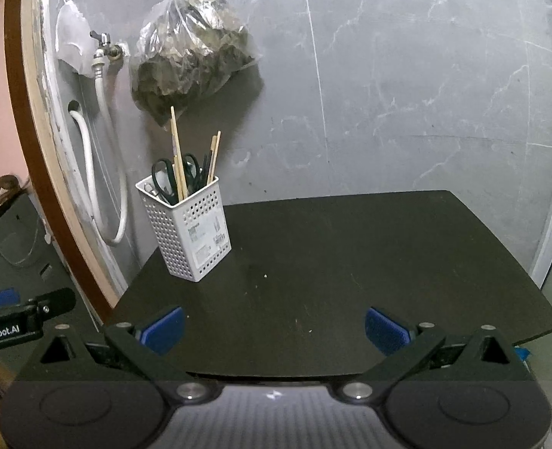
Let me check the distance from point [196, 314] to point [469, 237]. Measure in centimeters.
Straight line: 51.3 cm.
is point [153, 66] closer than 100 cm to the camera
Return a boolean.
true
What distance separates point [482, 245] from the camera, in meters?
Depth: 0.434 m.
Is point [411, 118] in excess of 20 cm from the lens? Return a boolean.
true
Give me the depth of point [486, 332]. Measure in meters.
That's 0.069 m.
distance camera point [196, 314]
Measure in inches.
Around 15.3 in.
